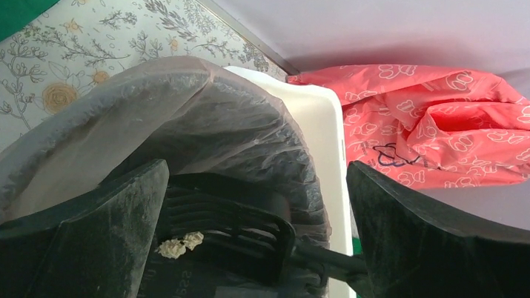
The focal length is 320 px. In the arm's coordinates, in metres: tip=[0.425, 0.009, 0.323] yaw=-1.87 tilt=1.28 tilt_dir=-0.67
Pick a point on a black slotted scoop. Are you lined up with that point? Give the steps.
Black slotted scoop: at (217, 205)
Spot straight below the gripper: (41, 181)
Gap right in the image ≈ 0.063 m
Gap up in the image ≈ -0.021 m
Image right, in the arm's axes = (cos(yaw), sin(yaw)) = (cos(-1.87), sin(-1.87)) = (-0.295, -0.956)
Image up, in the arm's axes = (-sin(yaw), cos(yaw)) = (0.956, -0.295)
Move = gap right × image right + gap up × image up = 0.063 × (-0.295, -0.956) + (-0.021) × (0.956, -0.295) = (-0.039, -0.054) m
Goal = tip + move = (0.425, 0.009) + (-0.039, -0.054) = (0.386, -0.045) m
Distance to move = √((-0.039)² + (-0.054)²) = 0.067 m
Lined up (within 0.02 m)? 0.067 ≥ 0.02, so no
